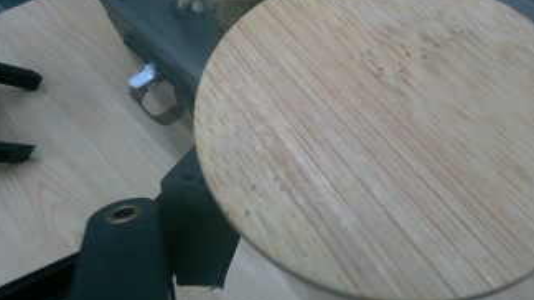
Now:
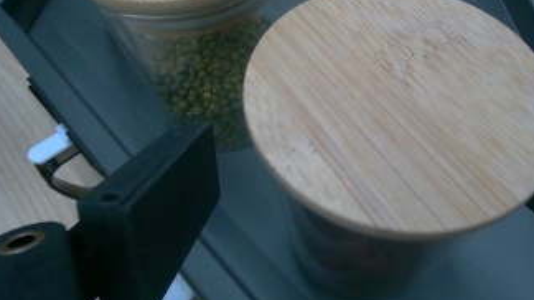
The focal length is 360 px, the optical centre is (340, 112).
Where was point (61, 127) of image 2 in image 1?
[149, 64]
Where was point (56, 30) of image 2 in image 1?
[136, 6]
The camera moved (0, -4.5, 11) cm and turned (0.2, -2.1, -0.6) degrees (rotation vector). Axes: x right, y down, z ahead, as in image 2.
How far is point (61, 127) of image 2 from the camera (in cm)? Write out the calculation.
Match in image 1: (149, 64)
Lens distortion: small
With the camera's turn undone = (149, 64) rotated by (-0.2, 2.1, 0.6) degrees = (166, 64)
Disparity in x = 166 - 61 = 105 px
Pixels from centre = 166 - 340 = -174 px
Depth = (focal length * move right - pixels from centre * move ahead) / disparity = (360 * 0 - (-174) * 11) / 105 = (0 - (-1914)) / 105 = 1914 / 105 = 18.2 cm
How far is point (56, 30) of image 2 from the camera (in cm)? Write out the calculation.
Match in image 1: (136, 6)
Lens distortion: small
With the camera's turn undone = (136, 6) rotated by (-0.2, 2.1, 0.6) degrees = (154, 7)
Disparity in x = 154 - 56 = 98 px
Pixels from centre = 154 - 340 = -186 px
Depth = (focal length * move right - pixels from centre * move ahead) / disparity = (360 * 0 - (-186) * 11) / 98 = (0 - (-2046)) / 98 = 2046 / 98 = 20.9 cm
